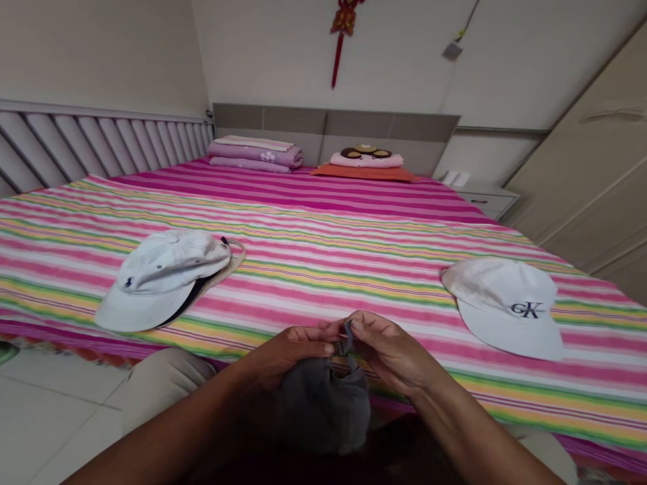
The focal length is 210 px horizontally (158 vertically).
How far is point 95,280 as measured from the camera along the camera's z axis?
41.9 cm

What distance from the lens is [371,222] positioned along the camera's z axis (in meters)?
0.876

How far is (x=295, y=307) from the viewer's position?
42.2 centimetres

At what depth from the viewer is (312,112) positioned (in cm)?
176.4

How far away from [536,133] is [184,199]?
256.0 cm

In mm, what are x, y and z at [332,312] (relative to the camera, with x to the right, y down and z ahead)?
(16, 184, 421)

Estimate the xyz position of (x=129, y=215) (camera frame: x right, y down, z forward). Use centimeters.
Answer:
(-68.7, -12.6, 66.6)

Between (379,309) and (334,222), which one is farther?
(334,222)

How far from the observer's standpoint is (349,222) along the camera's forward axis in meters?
0.853

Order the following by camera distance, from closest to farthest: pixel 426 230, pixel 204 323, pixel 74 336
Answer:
1. pixel 204 323
2. pixel 74 336
3. pixel 426 230

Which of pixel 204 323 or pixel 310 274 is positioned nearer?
pixel 204 323

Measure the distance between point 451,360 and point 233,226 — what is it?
0.701 meters

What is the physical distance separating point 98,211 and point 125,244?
34.4 centimetres

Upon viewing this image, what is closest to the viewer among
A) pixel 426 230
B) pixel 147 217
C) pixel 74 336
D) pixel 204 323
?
pixel 204 323

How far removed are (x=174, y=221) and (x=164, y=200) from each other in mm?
307

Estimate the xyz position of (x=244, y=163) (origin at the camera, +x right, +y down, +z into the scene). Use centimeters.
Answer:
(-61.1, -81.0, 157.8)

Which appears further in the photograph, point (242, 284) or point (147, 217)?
point (147, 217)

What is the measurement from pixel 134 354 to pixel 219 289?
0.349 m

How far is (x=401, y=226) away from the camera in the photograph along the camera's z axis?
86.8 centimetres

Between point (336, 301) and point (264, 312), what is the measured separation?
0.508 ft

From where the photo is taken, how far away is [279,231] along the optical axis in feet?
2.314

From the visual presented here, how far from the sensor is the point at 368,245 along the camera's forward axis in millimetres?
686

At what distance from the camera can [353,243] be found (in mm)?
690
